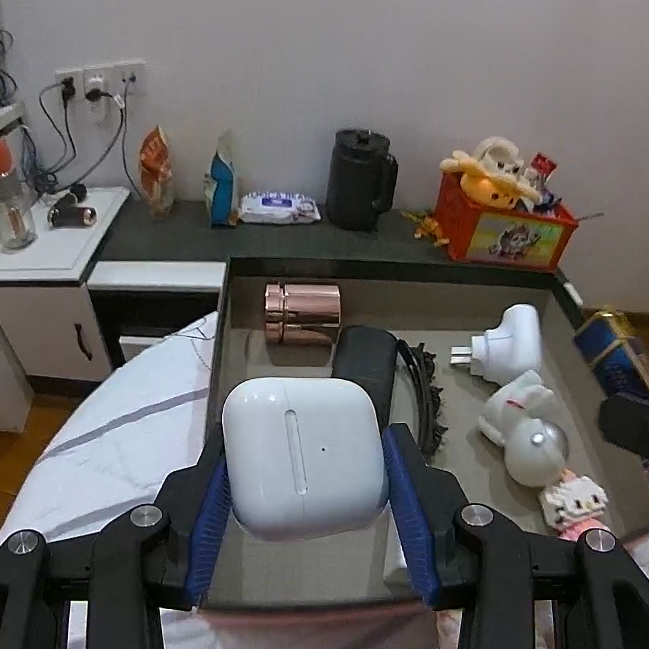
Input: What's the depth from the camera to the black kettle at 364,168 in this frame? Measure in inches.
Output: 35.7 inches
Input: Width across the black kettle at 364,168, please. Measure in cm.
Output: 15.6 centimeters
